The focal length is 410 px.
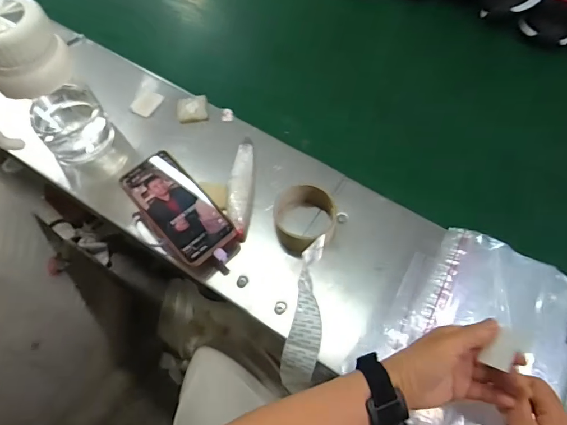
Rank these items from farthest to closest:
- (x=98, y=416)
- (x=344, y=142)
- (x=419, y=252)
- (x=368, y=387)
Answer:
1. (x=98, y=416)
2. (x=344, y=142)
3. (x=419, y=252)
4. (x=368, y=387)

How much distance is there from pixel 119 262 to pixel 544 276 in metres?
1.115

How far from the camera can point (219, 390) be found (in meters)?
0.575

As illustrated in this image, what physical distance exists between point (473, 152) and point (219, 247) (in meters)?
0.392

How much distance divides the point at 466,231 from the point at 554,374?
18.7 cm

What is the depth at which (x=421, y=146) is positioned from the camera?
691 millimetres

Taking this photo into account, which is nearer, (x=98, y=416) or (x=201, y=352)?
(x=201, y=352)

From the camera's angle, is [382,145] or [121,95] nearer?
[121,95]

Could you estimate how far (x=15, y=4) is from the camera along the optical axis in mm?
456

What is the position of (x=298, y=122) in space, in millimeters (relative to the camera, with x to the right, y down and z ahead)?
(32, -186, 855)

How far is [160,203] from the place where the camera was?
529 mm

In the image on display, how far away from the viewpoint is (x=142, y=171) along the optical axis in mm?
552

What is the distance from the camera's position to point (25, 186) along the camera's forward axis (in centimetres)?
107.3

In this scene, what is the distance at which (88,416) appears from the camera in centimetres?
99.3

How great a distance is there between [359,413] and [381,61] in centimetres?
61.3

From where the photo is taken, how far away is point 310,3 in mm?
854

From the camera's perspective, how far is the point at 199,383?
23.06 inches

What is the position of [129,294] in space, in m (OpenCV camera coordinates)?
(-0.423, 0.224, 1.141)

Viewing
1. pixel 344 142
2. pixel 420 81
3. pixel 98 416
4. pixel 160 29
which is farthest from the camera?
pixel 98 416

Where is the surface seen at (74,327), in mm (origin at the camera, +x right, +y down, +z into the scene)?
(-433, 238, 865)

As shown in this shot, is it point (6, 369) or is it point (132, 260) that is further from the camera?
point (132, 260)

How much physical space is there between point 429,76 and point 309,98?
0.241 meters

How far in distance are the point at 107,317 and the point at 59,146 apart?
0.641 meters
